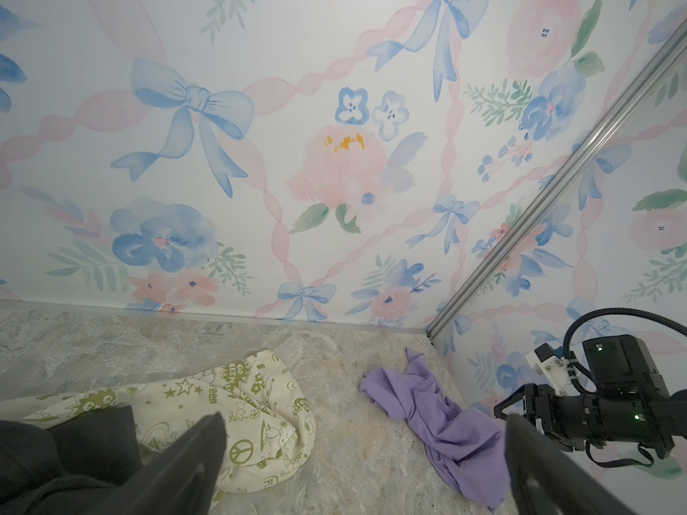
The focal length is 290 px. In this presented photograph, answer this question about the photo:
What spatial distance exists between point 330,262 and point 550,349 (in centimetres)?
45.9

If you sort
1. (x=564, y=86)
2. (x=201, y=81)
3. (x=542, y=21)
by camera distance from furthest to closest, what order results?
(x=564, y=86) → (x=542, y=21) → (x=201, y=81)

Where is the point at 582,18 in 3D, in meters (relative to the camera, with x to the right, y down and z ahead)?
(0.436, -0.407, 0.505)

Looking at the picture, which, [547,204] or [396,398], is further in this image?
[547,204]

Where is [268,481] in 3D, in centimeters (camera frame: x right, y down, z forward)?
(-10.5, 29.8, 41.0)

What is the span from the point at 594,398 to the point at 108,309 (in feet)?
2.615

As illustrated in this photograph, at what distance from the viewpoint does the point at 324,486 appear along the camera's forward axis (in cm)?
46.7

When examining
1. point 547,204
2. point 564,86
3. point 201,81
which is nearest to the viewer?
point 201,81

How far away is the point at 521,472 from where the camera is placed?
78mm

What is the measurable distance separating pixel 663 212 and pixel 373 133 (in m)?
0.624

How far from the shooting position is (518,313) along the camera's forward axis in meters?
0.768

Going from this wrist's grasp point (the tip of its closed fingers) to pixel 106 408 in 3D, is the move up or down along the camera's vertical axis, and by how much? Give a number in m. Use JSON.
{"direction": "down", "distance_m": 0.129}

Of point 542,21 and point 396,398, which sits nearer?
point 542,21

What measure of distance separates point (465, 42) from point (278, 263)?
0.508m

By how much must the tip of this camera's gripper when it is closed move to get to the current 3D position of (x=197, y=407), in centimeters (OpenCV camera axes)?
(-22.5, 16.0, 35.5)

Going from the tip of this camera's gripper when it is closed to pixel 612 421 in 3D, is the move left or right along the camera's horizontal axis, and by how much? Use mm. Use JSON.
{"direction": "right", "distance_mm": 355}

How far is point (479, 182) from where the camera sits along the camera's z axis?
665mm

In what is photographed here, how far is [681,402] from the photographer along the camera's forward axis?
0.303m

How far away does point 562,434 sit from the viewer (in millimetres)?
398

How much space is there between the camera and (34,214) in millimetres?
433

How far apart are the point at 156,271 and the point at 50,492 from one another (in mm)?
347

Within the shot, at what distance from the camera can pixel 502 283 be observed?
821mm

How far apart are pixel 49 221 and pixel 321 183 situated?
401 millimetres

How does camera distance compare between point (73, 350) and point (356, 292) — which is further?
point (356, 292)

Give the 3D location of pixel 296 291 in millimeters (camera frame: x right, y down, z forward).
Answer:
(-108, 75, 685)

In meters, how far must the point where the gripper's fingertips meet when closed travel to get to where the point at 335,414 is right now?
0.539

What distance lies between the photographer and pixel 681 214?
0.533 m
